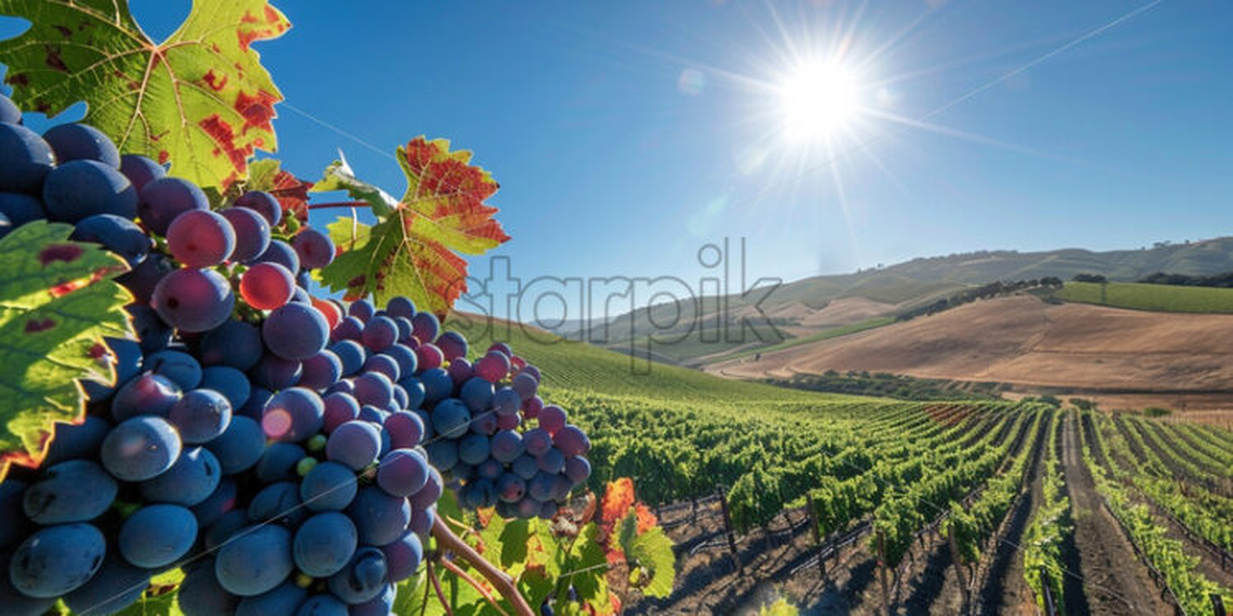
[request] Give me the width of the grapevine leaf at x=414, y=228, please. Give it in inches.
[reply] 3.0 inches.
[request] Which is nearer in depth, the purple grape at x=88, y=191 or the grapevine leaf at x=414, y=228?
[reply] The purple grape.
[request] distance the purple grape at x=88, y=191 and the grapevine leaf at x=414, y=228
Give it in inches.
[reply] 4.9 inches.
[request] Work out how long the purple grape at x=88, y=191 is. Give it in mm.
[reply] 19 millimeters.
